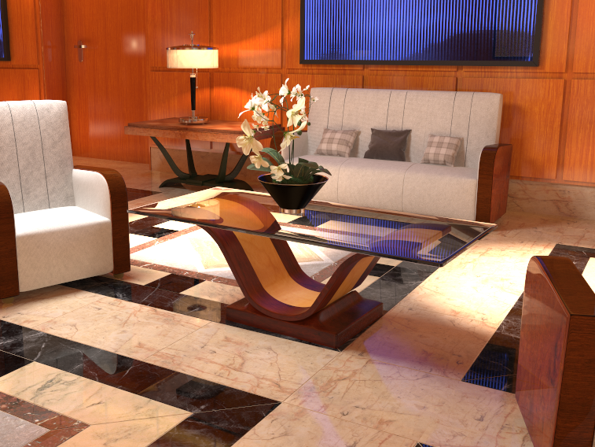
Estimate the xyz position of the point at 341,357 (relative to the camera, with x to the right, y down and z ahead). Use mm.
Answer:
(180, 551, 2908)

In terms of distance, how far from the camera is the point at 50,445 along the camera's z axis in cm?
222

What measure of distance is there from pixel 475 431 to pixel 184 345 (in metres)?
1.25

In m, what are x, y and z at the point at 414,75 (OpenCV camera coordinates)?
(0.96, -1.22, 5.77)

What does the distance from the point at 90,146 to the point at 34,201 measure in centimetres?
453

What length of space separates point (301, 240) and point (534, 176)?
10.6 ft

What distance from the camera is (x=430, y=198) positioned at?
16.8 ft

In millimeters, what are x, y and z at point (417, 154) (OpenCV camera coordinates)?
(942, -542, 5519)

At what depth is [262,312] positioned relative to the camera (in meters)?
3.16

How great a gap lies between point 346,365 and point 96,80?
19.9 ft

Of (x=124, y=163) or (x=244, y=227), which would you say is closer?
(x=244, y=227)

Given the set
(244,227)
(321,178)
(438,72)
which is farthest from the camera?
(438,72)

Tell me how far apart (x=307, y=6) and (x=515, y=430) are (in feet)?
14.7

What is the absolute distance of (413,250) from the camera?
269cm

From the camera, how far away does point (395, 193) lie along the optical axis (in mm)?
5230

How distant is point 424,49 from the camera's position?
5.62 metres

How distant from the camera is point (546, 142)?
5.38m

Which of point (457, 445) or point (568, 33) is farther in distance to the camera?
point (568, 33)

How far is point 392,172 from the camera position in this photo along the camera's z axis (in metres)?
5.24

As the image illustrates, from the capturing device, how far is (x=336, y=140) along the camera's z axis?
5674 mm

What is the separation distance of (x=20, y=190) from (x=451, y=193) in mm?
2922

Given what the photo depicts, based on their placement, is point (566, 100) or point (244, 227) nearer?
point (244, 227)

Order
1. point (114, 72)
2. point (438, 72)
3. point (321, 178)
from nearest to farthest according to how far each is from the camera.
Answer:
1. point (321, 178)
2. point (438, 72)
3. point (114, 72)
